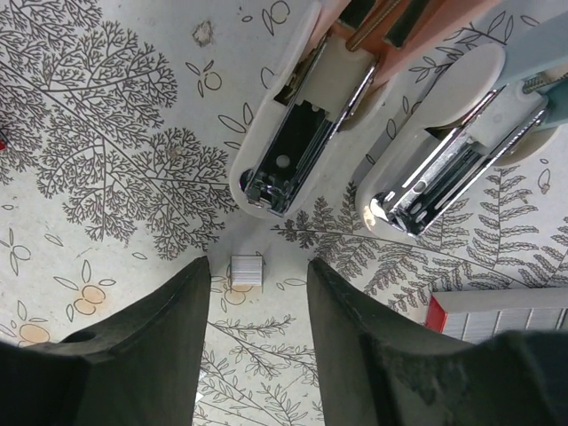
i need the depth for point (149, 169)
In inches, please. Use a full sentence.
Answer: The camera sees point (149, 169) at a depth of 5.2in.
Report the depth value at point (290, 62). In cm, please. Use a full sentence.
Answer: Measured from the camera, point (290, 62) is 9.7cm away.
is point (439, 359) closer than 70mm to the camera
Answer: Yes.
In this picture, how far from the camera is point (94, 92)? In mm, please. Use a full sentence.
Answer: The camera is separated from point (94, 92) by 119mm.
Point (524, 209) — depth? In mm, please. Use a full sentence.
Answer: From where the picture was taken, point (524, 209) is about 148mm away.
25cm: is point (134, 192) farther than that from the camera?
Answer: No.
